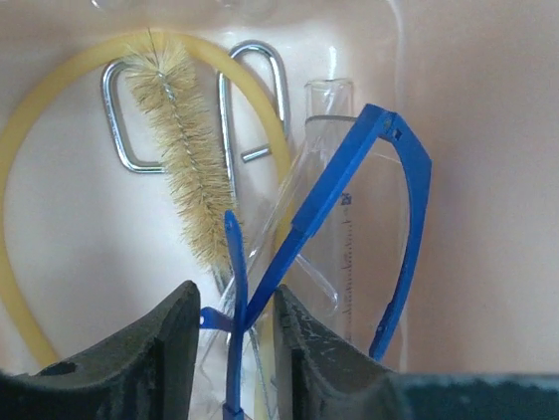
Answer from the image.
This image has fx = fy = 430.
Question: Trimming a strip off just one side edge, which side, left or right, would you crop to cut out the metal scissors seen at x=116, y=119 but keep the amber tubing seen at x=2, y=199?
A: right
B: left
Answer: A

Question: Which of the image's two halves, right or left, should you print if you want the amber tubing seen at x=2, y=199 out of the print?
A: right
B: left
Answer: A

